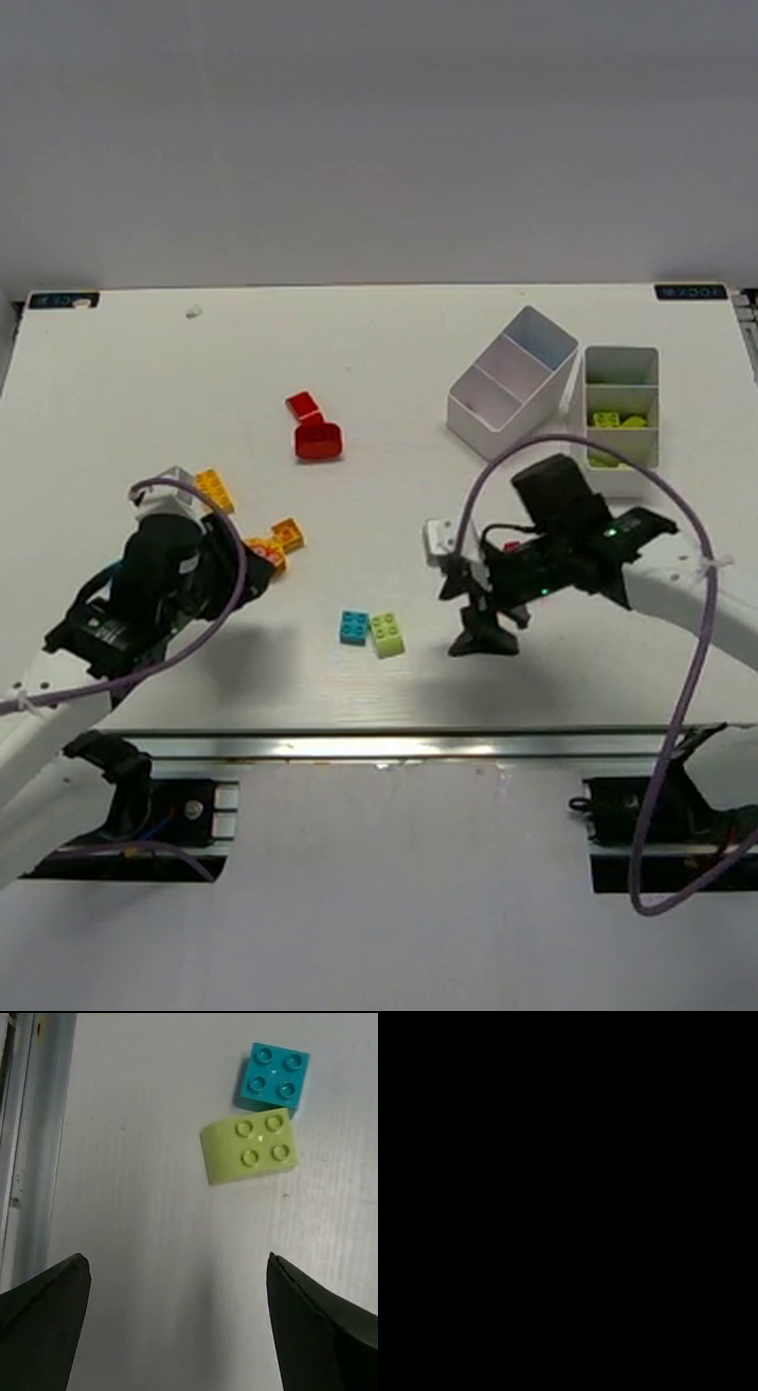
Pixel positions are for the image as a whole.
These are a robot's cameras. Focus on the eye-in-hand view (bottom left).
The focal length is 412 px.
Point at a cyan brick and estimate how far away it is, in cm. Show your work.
Position in the image: (273, 1076)
Endpoints: (243, 1074), (303, 1085)
Span in pixels = √((303 - 243)² + (1085 - 1074)²) = 61 px
Real span ≈ 3.2 cm
Depth = focal length · real span / span in pixels = 412 · 3.2 / 61 = 21.6 cm
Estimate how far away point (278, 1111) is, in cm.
21.6
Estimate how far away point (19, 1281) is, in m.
0.238
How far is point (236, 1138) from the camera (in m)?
0.218
